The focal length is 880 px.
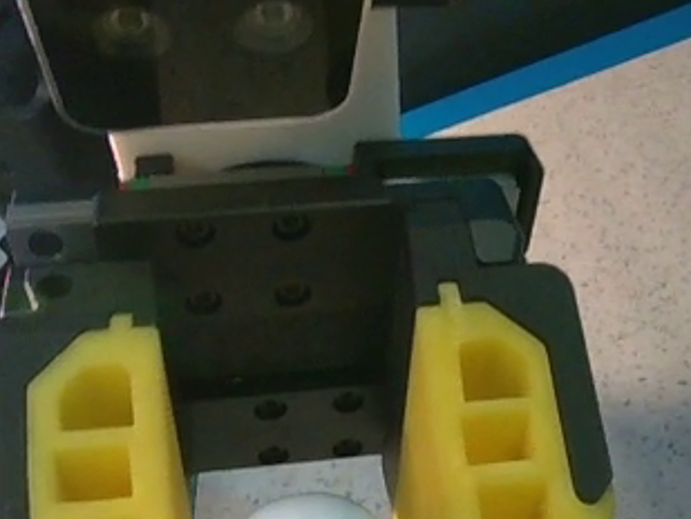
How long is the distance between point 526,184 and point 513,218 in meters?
0.015

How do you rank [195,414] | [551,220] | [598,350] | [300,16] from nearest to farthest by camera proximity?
[300,16]
[195,414]
[598,350]
[551,220]

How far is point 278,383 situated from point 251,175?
4.1cm

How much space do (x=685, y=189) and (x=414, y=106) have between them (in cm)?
27.2

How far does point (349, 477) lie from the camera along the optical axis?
1.421 ft

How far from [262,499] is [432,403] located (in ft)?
1.107

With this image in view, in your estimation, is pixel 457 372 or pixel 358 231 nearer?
pixel 457 372

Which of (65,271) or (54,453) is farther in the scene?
(65,271)

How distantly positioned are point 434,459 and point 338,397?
0.053m

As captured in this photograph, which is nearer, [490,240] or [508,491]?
[508,491]

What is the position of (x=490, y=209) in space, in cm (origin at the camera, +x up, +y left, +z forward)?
(0.8, -2.5, 15.4)

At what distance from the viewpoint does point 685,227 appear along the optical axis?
48.9 cm

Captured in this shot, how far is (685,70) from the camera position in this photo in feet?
2.002

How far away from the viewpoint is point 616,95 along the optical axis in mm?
618

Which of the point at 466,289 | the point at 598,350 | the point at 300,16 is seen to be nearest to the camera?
the point at 300,16

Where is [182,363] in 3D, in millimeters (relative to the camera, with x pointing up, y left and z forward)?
(-20, 31, 165)

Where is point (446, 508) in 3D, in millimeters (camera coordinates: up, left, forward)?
(-35, -14, 120)

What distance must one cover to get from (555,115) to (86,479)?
0.554 meters

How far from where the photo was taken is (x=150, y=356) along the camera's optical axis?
0.418 ft

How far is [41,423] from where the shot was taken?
12.1 centimetres

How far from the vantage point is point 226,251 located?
150 mm

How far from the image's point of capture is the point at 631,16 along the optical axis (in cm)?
70.3

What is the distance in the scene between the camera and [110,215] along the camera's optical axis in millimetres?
144
